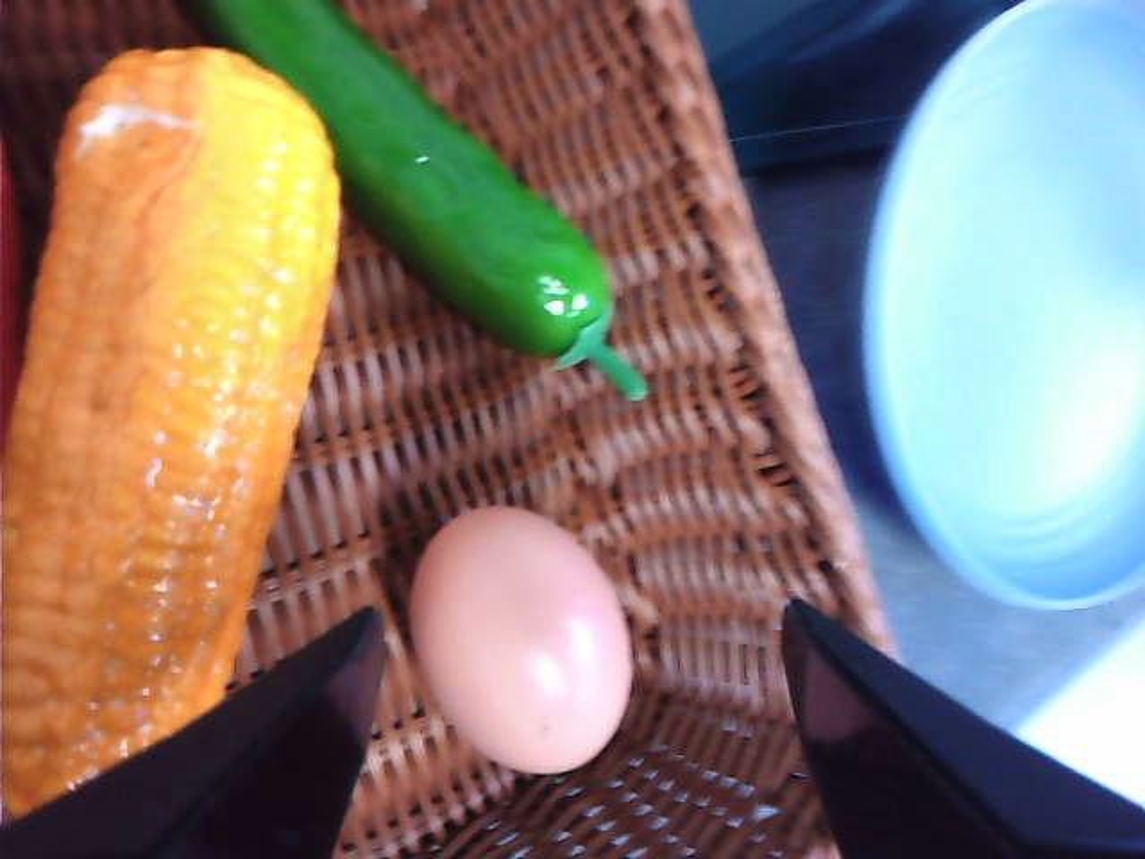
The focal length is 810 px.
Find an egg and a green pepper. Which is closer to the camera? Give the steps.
Egg: pixel (521, 637), depth ≈ 15.7 cm
Green pepper: pixel (457, 188), depth ≈ 17.7 cm
Comparison: 15.7 < 17.7
Answer: egg
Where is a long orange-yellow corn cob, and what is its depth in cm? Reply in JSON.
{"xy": [163, 412], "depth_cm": 12.8}
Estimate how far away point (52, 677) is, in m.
0.121
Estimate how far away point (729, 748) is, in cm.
20.5
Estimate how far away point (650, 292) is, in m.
0.198
